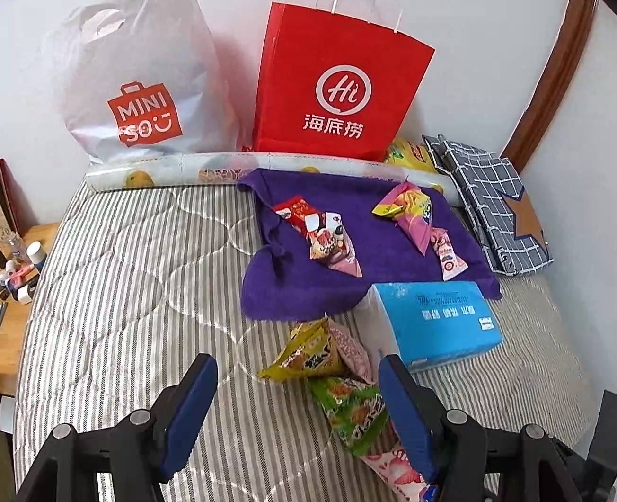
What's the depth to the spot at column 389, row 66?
35.9 cm
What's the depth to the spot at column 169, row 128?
33.9 cm
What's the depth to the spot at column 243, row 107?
47.0 cm
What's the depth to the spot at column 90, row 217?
32.0 cm
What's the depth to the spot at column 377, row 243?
39.6 cm
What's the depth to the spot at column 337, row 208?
42.8 cm
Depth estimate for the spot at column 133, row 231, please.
32.1 cm
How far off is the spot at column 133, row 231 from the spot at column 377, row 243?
32.5 cm
